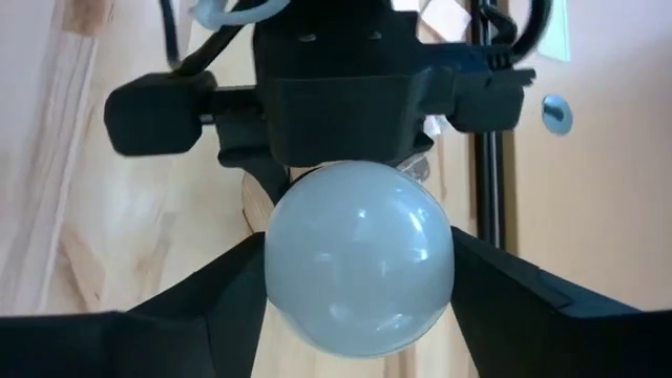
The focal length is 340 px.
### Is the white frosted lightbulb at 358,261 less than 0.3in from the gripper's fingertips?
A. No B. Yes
A

